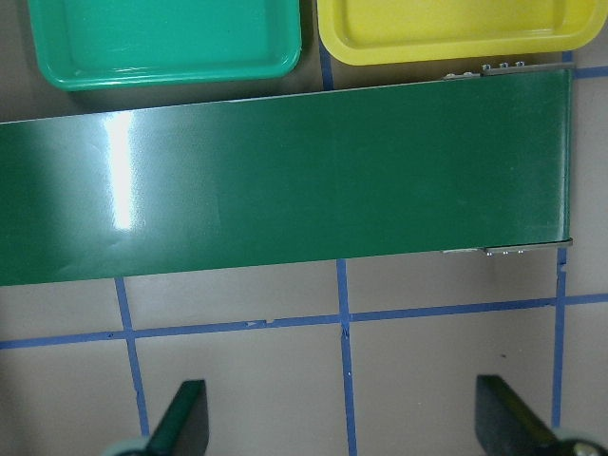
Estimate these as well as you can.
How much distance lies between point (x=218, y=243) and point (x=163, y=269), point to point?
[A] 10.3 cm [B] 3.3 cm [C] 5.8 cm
C
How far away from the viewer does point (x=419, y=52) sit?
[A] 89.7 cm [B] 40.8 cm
B
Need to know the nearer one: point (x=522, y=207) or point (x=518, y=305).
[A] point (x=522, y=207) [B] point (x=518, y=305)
A
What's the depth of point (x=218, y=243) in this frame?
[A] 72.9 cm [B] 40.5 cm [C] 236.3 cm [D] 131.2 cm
B
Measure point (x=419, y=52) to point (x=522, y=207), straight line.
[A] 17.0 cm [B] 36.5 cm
A
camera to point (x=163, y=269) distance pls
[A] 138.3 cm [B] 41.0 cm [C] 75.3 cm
B
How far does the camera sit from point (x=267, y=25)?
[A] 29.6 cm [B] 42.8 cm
B
